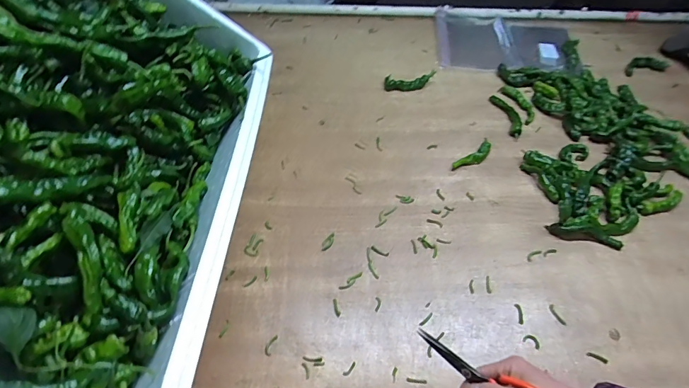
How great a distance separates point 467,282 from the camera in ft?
2.185

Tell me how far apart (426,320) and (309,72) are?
0.646 m

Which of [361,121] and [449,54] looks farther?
[449,54]

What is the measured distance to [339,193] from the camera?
30.10 inches

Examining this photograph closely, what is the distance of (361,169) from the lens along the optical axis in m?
0.794

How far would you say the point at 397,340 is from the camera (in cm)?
60.2

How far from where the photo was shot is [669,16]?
4.438 feet

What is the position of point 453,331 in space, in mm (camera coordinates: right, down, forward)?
(165, 208, 616)

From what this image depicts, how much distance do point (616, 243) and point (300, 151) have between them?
0.608 meters

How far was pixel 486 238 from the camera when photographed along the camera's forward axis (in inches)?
28.49

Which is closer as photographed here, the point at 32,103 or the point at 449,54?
the point at 32,103

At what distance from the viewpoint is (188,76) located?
0.577m

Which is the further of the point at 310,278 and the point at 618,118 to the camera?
the point at 618,118

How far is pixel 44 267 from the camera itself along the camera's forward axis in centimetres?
39.9

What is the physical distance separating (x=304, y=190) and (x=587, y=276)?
514mm

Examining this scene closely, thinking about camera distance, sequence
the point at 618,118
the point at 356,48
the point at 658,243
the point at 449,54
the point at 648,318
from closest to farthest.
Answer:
the point at 648,318 → the point at 658,243 → the point at 618,118 → the point at 356,48 → the point at 449,54

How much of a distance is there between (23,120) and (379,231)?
0.515m

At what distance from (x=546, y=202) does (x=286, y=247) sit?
0.500m

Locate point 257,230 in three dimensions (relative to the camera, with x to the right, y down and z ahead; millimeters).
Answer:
(-151, 63, 705)

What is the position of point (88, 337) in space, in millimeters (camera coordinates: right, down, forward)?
(-238, 133, 379)

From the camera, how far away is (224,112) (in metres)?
0.579

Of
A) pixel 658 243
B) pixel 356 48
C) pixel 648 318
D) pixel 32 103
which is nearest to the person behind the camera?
pixel 32 103

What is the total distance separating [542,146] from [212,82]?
0.689 m
